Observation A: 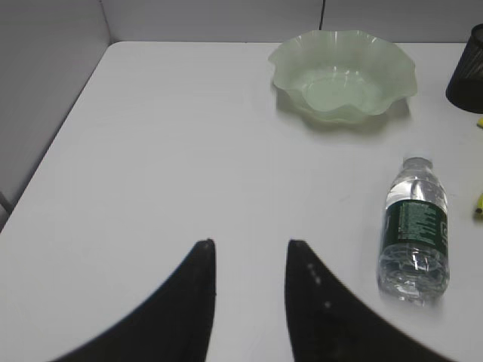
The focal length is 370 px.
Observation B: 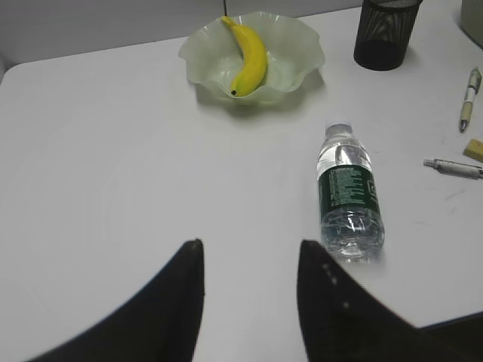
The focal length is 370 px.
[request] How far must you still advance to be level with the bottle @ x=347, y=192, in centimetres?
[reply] 23.2 cm
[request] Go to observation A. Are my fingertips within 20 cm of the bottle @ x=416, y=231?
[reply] no
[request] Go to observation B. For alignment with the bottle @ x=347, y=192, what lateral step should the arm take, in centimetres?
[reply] 9.9 cm right
